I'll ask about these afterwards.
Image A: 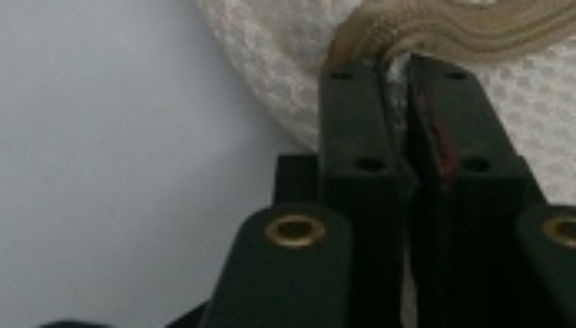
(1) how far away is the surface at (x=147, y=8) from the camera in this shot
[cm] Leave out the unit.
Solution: 13.6
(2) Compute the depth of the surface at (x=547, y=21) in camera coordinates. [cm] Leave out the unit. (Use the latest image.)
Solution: 12.6
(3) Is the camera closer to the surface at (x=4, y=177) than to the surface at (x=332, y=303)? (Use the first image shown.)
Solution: No.
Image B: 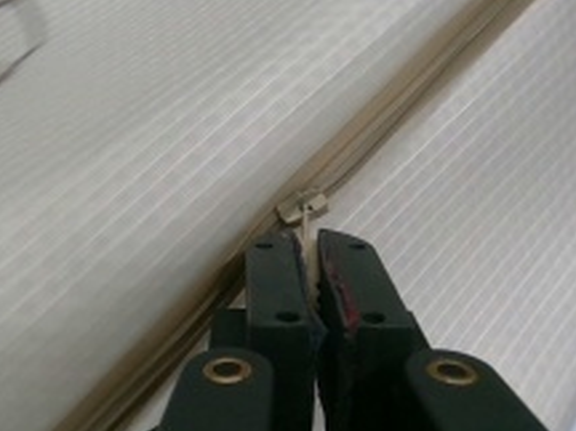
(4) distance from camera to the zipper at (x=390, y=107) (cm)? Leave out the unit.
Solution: 13.4
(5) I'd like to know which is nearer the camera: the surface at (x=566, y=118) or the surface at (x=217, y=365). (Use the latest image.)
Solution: surface at (x=217, y=365)
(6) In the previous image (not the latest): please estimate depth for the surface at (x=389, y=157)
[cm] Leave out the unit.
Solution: 8.1
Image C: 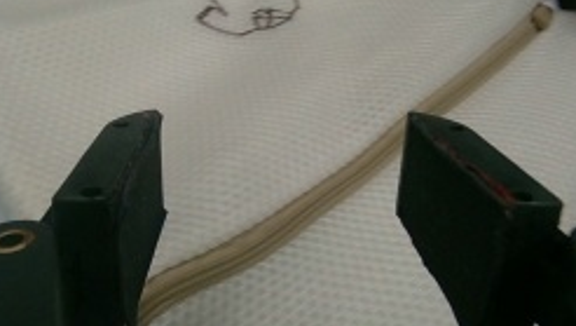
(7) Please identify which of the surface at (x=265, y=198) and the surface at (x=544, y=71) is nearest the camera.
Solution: surface at (x=265, y=198)
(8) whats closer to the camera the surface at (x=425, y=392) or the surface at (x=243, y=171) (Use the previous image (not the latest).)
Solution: surface at (x=425, y=392)
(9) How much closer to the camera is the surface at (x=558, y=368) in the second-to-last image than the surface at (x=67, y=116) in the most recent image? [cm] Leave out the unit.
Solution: 7.4
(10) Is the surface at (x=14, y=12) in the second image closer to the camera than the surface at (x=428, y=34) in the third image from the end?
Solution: No.
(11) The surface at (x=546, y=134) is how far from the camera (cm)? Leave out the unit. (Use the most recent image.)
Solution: 24.2
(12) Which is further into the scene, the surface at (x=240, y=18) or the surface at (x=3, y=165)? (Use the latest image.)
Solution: surface at (x=240, y=18)
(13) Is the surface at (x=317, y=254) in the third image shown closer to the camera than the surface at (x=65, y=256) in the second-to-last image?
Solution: No.
